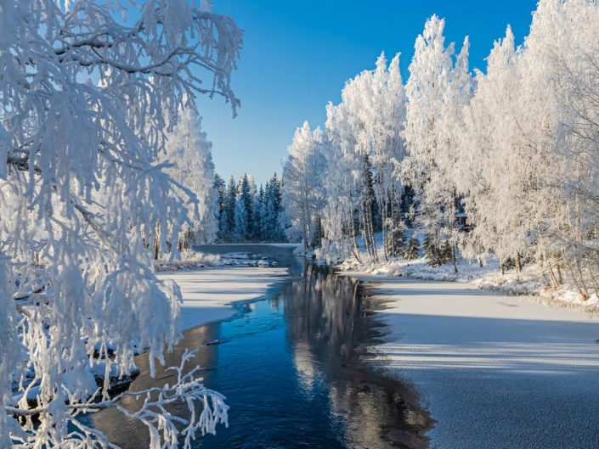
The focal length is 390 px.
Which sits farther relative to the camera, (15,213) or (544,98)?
(544,98)

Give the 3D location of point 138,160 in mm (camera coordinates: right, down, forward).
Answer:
(-834, -329, 2027)

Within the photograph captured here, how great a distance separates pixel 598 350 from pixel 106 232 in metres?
9.24

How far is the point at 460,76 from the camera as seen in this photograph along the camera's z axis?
22172 millimetres

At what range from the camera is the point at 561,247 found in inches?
406

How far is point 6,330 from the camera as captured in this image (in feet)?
5.35

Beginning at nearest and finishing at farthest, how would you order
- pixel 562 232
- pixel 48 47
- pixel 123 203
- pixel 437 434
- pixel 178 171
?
pixel 48 47 < pixel 123 203 < pixel 437 434 < pixel 562 232 < pixel 178 171

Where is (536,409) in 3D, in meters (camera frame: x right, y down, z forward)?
(3.24, 2.53, 5.37)

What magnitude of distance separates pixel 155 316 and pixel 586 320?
12022 millimetres

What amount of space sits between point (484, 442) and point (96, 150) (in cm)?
513

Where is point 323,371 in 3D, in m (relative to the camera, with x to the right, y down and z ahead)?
(0.44, 2.75, 7.33)

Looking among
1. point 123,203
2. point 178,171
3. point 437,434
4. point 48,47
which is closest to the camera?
point 48,47

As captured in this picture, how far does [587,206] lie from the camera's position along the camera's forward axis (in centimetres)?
939

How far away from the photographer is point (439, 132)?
66.3 ft

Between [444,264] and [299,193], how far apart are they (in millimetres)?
19715

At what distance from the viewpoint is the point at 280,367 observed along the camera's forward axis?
7.56m

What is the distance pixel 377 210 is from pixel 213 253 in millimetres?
19008

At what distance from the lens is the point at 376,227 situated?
41.3 m

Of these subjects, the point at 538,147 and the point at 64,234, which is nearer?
the point at 64,234

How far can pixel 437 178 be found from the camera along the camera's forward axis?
20.8 metres

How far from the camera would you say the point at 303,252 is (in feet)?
141

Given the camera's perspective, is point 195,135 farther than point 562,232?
Yes

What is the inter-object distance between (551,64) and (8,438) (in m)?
13.0
